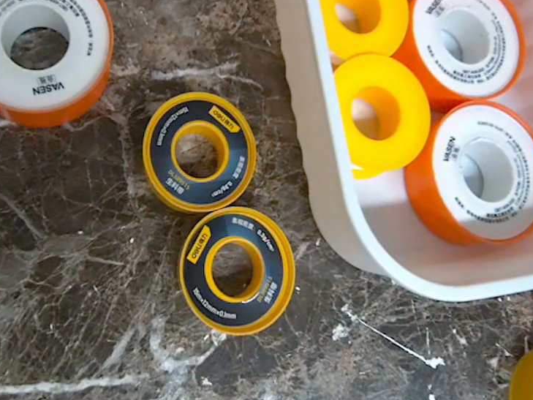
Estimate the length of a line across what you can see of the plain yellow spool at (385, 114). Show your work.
Actual size ≈ 5.6 cm
Edges: (373, 54), (397, 168)
Size in pixels = √((397 - 373)² + (168 - 54)²) = 116 px
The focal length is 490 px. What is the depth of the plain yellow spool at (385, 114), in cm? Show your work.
Distance from the camera = focal length · actual size / size in pixels = 490 · 5.6 / 116 = 23.7 cm
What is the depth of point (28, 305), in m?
0.229
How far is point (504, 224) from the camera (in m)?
0.254
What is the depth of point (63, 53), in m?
0.254
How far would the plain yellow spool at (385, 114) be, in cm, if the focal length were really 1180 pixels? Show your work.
Distance from the camera = focal length · actual size / size in pixels = 1180 · 5.6 / 116 = 57.0 cm
